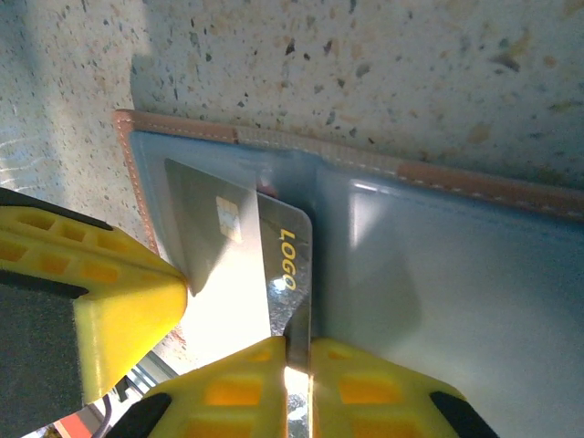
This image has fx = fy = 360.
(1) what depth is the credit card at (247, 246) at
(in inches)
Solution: 3.8 in.
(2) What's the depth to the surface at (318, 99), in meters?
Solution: It's roughly 0.072 m from the lens.
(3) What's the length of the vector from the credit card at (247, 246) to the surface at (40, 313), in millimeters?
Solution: Around 52 mm, point to point.
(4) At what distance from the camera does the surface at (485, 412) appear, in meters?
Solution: That's 0.072 m.
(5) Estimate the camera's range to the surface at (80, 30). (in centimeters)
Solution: 12.1 cm, roughly.
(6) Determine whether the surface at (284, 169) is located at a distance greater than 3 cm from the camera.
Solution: Yes
